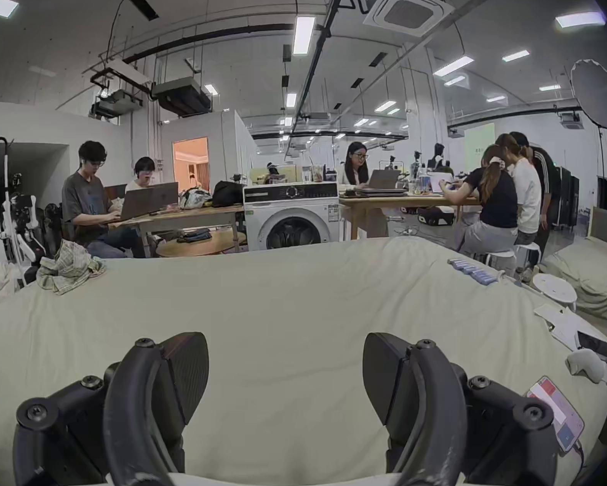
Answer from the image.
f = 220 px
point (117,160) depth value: 3915 mm
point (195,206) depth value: 1327 mm
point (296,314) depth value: 472 mm
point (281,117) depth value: 7196 mm
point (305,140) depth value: 7468 mm
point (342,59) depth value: 5441 mm
